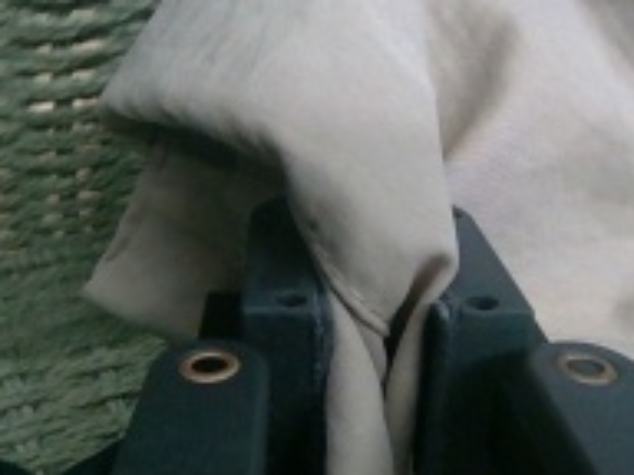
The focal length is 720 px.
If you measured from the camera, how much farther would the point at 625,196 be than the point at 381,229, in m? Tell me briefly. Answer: It's 0.049 meters farther away.
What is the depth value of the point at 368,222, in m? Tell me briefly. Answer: Close to 0.084 meters.
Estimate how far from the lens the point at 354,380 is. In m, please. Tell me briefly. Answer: Estimated at 0.082 meters.
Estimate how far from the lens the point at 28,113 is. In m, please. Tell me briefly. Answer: It's about 0.179 meters away.
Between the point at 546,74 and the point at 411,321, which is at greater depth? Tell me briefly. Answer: The point at 546,74 is further.
